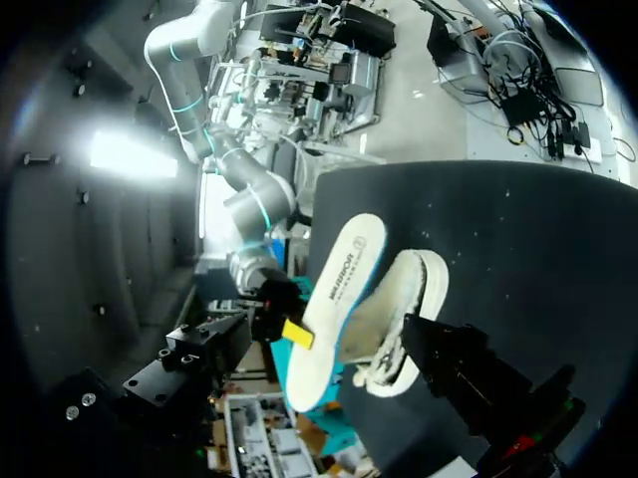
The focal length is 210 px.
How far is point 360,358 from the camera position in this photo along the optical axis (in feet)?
0.910

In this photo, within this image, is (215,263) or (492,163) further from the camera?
(215,263)

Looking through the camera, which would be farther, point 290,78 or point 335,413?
point 290,78

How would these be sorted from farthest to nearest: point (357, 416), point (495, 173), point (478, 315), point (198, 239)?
point (198, 239), point (357, 416), point (478, 315), point (495, 173)

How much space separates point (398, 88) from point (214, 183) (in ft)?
13.614

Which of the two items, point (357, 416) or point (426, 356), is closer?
point (426, 356)

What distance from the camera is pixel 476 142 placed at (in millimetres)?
715

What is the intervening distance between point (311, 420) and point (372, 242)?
1781 mm

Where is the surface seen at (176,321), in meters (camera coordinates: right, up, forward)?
(-2.694, -1.387, 2.955)

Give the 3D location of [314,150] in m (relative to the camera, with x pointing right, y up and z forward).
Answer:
(-0.074, 0.659, 1.374)

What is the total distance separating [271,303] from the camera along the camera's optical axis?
11.30 inches

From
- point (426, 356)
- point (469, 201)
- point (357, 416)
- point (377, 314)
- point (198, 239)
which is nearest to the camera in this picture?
point (426, 356)

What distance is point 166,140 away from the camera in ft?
9.116

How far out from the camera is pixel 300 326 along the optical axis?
24.1 centimetres

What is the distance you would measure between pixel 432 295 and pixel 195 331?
0.267 meters

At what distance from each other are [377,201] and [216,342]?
1.280 feet

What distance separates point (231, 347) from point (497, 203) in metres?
0.271

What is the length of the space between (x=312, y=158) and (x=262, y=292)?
1302 millimetres

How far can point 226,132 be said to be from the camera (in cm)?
53.8

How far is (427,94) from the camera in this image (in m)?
1.019

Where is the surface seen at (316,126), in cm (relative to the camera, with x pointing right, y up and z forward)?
(-13.3, 182.2, 289.3)

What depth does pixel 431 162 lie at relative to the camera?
0.897 feet

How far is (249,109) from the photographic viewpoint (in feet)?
5.070
